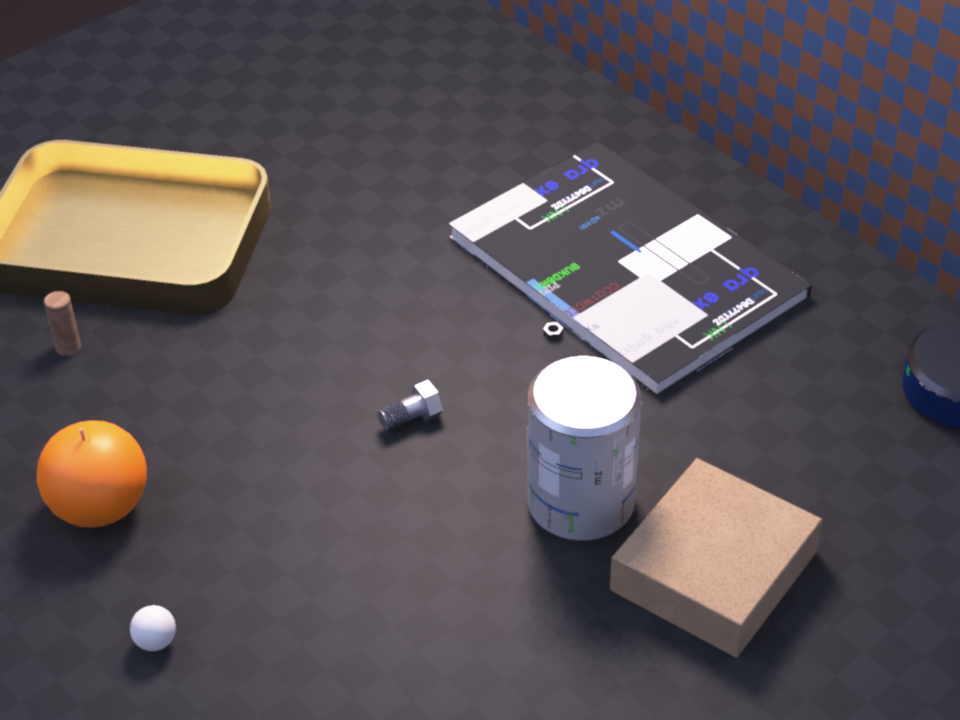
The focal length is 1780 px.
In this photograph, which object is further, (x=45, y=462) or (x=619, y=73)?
(x=619, y=73)

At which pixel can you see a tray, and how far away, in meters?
[130, 226], 1.456 meters

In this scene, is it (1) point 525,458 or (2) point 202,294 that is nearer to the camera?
(1) point 525,458

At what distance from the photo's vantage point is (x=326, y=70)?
1.617m

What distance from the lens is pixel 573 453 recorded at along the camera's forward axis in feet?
3.764

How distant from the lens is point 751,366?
4.366 feet

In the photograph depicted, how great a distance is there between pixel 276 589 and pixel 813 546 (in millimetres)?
359

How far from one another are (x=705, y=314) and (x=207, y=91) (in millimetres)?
524

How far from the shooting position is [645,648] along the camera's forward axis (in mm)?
1145

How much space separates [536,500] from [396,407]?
0.454ft

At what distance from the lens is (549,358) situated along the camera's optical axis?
1341mm

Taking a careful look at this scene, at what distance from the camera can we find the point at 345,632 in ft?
3.801

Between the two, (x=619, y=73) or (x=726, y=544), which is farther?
(x=619, y=73)

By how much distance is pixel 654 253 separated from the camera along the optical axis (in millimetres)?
1403

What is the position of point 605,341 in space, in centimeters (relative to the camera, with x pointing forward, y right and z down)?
(133.1, 9.4, -1.4)

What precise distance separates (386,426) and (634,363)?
0.190 metres

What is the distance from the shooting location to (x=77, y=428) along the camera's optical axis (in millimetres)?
1204

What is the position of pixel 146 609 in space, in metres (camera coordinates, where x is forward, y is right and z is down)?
(1.140, -0.213, 0.160)

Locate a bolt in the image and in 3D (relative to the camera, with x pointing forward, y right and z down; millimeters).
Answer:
[413,406], at (1280, -48, 33)
